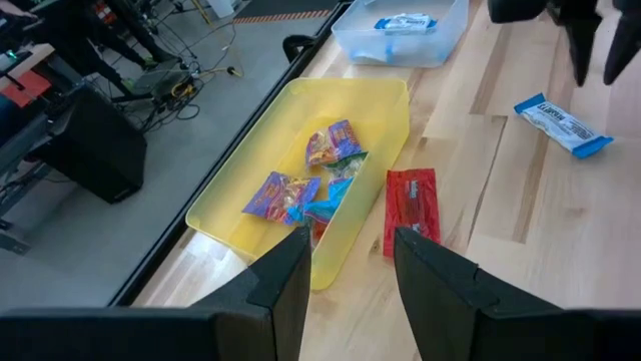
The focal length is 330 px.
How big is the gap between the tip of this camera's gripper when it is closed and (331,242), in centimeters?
19.6

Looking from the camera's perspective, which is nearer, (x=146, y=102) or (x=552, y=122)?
(x=552, y=122)

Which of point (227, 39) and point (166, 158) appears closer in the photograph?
point (166, 158)

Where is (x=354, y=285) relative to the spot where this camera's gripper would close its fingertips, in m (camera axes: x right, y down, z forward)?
(0.020, 0.080, 0.208)

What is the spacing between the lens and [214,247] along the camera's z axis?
42.4cm

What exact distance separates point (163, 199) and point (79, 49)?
1550 millimetres

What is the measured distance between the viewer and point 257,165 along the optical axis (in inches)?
17.83

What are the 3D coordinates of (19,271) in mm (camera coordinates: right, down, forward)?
(-2031, 585, 2149)

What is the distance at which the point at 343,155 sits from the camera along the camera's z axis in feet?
1.356

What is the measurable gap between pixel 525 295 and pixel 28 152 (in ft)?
8.067

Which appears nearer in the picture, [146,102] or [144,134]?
[144,134]

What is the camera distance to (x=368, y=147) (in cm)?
41.9

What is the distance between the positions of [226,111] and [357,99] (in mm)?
2150

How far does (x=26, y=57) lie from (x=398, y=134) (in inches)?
103.05

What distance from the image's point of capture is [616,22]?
0.388 meters

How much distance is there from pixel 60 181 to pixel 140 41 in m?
1.536

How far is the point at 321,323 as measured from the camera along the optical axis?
0.307 m

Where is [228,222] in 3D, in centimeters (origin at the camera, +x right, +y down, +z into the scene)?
(-12.2, 5.0, 41.9)

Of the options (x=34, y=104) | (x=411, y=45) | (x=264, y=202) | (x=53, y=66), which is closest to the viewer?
(x=264, y=202)

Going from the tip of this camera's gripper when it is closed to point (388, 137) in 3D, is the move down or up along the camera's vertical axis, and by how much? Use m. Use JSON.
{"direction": "up", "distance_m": 0.069}

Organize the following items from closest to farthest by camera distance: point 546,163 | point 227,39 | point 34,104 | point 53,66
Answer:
1. point 546,163
2. point 34,104
3. point 53,66
4. point 227,39

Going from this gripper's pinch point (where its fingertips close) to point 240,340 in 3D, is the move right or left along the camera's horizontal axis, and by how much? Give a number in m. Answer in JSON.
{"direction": "left", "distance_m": 0.021}

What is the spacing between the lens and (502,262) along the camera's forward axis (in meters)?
0.278

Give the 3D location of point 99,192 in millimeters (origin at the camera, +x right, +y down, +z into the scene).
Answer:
(-1463, 55, 2104)

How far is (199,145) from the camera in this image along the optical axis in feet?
7.409

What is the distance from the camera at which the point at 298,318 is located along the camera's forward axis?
8.3 centimetres

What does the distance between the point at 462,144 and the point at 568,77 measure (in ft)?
0.472
